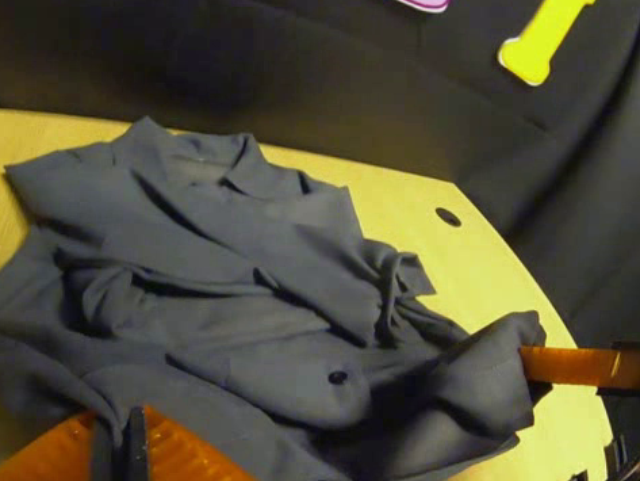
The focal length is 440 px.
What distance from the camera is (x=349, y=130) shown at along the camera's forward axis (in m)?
0.668

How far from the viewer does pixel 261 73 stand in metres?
0.529

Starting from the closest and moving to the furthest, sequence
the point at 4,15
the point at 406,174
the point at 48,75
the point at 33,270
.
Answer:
the point at 33,270, the point at 4,15, the point at 48,75, the point at 406,174

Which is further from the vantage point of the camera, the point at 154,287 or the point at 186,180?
the point at 186,180

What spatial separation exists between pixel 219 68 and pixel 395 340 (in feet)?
1.343

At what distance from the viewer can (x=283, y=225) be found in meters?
0.474

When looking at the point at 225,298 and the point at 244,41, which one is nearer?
the point at 225,298

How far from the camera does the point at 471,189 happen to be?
2.942 feet

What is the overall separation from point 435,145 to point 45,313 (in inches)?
26.98

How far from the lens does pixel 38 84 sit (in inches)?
16.96

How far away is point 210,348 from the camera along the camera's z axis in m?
0.304

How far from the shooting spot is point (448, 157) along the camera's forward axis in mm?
796

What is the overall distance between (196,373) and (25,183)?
0.276m

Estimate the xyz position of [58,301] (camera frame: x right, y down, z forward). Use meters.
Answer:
(-0.192, 0.055, 0.280)

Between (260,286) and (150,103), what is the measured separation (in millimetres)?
333

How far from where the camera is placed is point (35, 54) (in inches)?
15.40

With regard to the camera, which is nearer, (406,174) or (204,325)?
(204,325)

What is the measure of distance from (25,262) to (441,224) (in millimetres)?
619

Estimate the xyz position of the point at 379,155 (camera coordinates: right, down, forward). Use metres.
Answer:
(0.110, -0.159, 0.738)

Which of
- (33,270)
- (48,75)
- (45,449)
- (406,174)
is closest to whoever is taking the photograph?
(45,449)

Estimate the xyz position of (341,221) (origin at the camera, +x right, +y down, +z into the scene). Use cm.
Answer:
(2.7, -2.5, 52.5)

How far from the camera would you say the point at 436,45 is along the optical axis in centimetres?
55.4

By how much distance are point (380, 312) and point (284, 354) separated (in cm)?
12.2
